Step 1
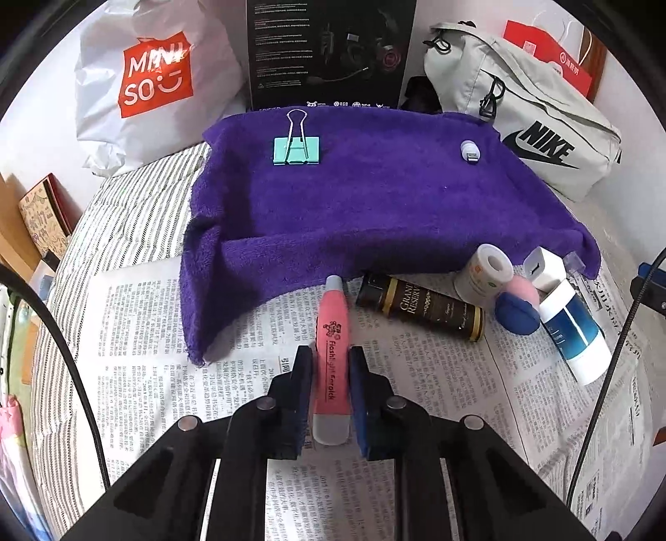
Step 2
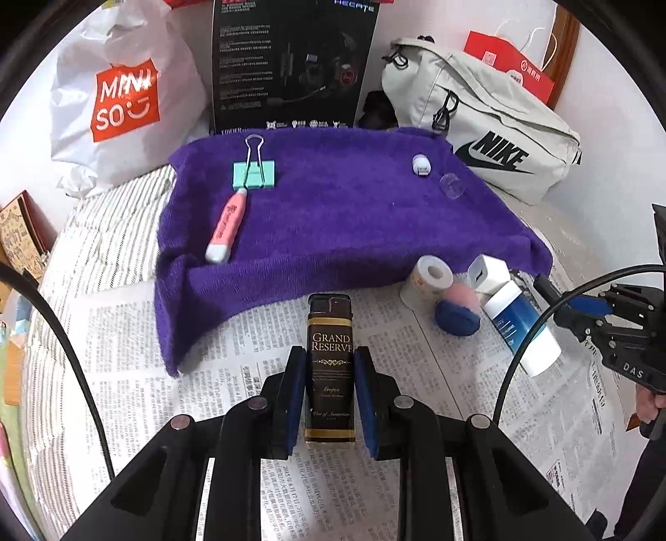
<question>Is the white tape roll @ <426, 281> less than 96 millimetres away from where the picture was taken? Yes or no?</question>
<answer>No</answer>
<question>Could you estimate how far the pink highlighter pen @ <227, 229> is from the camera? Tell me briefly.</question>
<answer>Estimated at 179 millimetres.</answer>
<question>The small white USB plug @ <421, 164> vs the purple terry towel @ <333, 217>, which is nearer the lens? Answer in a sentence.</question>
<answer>I'd say the purple terry towel.</answer>
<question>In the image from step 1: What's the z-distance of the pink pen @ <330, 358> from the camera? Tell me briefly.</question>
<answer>Estimated at 113 millimetres.</answer>
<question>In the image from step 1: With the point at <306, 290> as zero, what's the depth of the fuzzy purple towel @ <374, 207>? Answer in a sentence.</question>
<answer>The fuzzy purple towel @ <374, 207> sits 36 millimetres further back.</answer>
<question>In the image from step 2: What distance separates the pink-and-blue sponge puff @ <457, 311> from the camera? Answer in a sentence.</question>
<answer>That's 160 millimetres.</answer>
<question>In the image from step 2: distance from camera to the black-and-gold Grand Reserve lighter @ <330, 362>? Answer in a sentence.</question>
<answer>It's roughly 115 millimetres from the lens.</answer>
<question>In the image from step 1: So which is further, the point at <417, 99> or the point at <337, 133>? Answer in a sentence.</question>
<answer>The point at <417, 99> is further.</answer>
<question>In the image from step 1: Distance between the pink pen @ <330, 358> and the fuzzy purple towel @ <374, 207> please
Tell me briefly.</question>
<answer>Looks like 120 millimetres.</answer>
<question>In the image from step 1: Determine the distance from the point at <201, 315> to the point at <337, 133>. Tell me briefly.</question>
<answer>239 millimetres or so.</answer>
